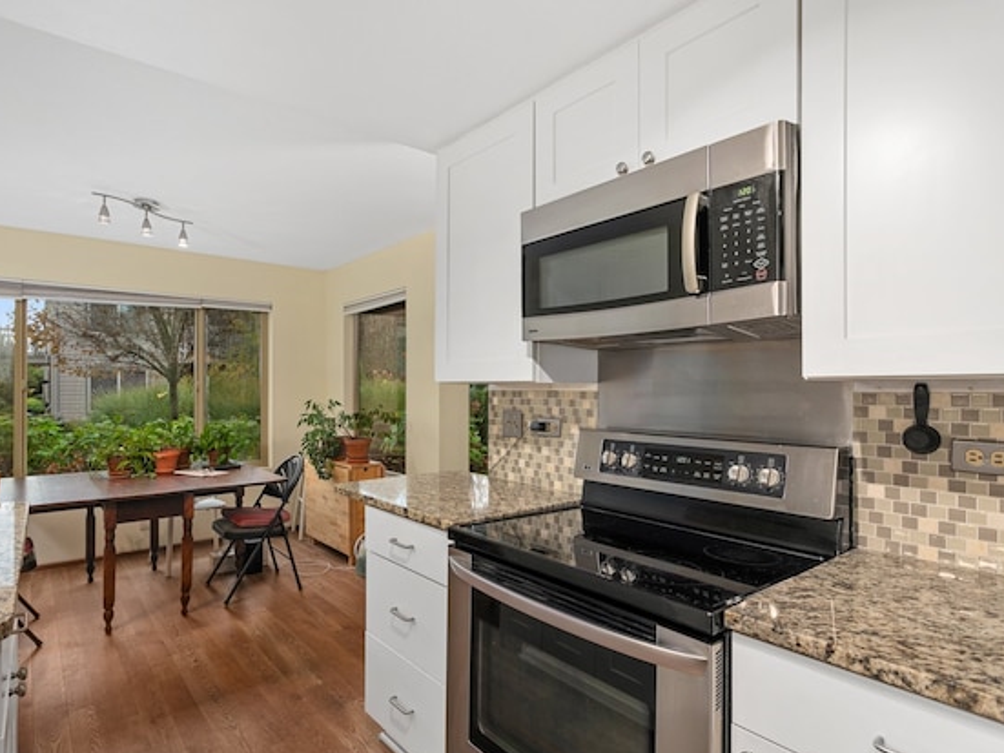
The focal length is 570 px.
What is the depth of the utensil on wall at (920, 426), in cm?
122.5
